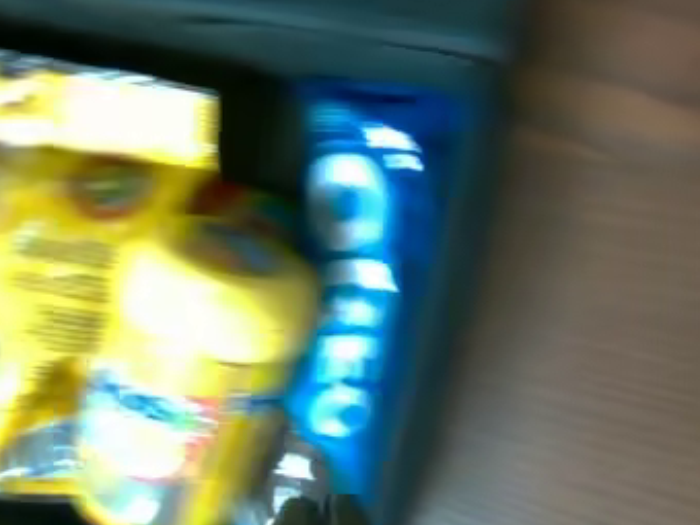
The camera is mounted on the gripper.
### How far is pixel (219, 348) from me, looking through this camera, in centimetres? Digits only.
18

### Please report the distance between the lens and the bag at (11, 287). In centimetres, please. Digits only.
19

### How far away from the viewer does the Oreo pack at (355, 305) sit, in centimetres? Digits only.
20

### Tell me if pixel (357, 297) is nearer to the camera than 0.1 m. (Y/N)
N

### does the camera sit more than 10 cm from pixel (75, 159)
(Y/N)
Y

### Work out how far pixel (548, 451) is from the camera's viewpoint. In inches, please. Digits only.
9

